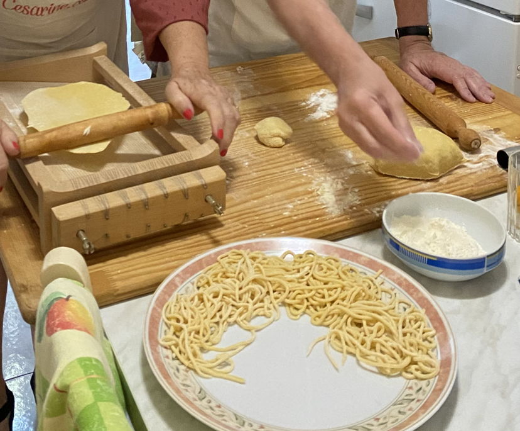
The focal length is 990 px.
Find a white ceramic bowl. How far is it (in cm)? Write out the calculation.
Position in the image: (458, 216)
Endpoints: (382, 216), (504, 251)
Size in pixels = sqrt((504 - 382)^2 + (251 - 216)^2) = 127 px
Actual size ≈ 14.7 cm
Distance = focal length * actual size / size in pixels = 990 * 14.7 / 127 = 114.6 cm
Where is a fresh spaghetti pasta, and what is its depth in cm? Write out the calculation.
Position in the image: (300, 293)
Endpoints: (168, 302), (434, 331)
Size in pixels = sqrt((434 - 168)^2 + (331 - 302)^2) = 268 px
Actual size ≈ 27.6 cm
Distance = focal length * actual size / size in pixels = 990 * 27.6 / 268 = 102.0 cm
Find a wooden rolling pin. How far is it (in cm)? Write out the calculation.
Position in the image: (96, 129)
Endpoints: (21, 148), (199, 111)
Size in pixels = sqrt((199 - 21)^2 + (148 - 111)^2) = 182 px
Actual size ≈ 21.0 cm
Distance = focal length * actual size / size in pixels = 990 * 21.0 / 182 = 114.2 cm
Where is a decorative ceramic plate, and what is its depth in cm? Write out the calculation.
Position in the image: (297, 373)
Endpoints: (146, 350), (453, 375)
Size in pixels = sqrt((453 - 146)^2 + (375 - 350)^2) = 308 px
Actual size ≈ 29.7 cm
Distance = focal length * actual size / size in pixels = 990 * 29.7 / 308 = 95.5 cm
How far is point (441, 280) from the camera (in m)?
1.108
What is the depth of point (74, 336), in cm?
82.2
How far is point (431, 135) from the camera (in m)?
1.303
